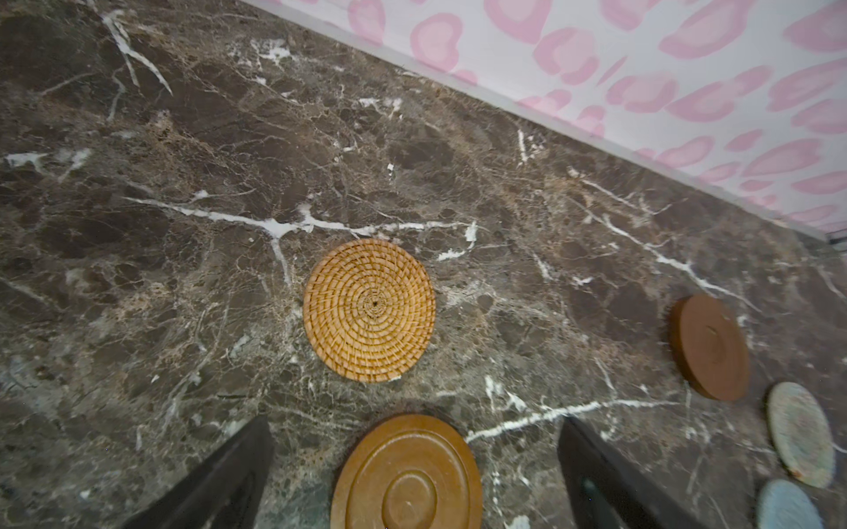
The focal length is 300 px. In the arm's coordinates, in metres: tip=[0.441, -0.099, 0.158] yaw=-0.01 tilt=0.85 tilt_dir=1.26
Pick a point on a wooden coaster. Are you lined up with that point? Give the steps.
Wooden coaster: pixel (410, 483)
Spot straight below the gripper: (348, 400)
Offset right in the picture ≈ 0.049 m
Offset up in the picture ≈ -0.053 m
Picture right, in the arm's axes = (cos(yaw), sin(yaw)) = (cos(-0.01), sin(-0.01)) = (1.000, -0.010)
Picture up, in the arm's axes = (-sin(yaw), cos(yaw)) = (0.010, 1.000)
Move = offset right × picture right + offset up × picture up = 0.049 × (1.000, -0.010) + (-0.053) × (0.010, 1.000) = (0.048, -0.053) m
New position = tip + move = (0.441, -0.099) + (0.048, -0.053) = (0.489, -0.152) m
Distance to move = √(0.048² + (-0.053)²) = 0.072 m
Lined up (within 0.02 m)? 0.072 ≥ 0.02, so no
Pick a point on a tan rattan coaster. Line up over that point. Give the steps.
Tan rattan coaster: pixel (369, 300)
Spot straight below the gripper: (348, 400)
Offset right in the picture ≈ 0.011 m
Offset up in the picture ≈ 0.070 m
Picture right, in the arm's axes = (cos(yaw), sin(yaw)) = (cos(-0.01), sin(-0.01)) = (1.000, -0.010)
Picture up, in the arm's axes = (-sin(yaw), cos(yaw)) = (0.010, 1.000)
Move = offset right × picture right + offset up × picture up = 0.011 × (1.000, -0.010) + 0.070 × (0.010, 1.000) = (0.012, 0.070) m
New position = tip + move = (0.441, -0.099) + (0.012, 0.070) = (0.453, -0.029) m
Distance to move = √(0.012² + 0.070²) = 0.071 m
Lined up to begin with (within 0.02 m)? 0.071 ≥ 0.02, so no
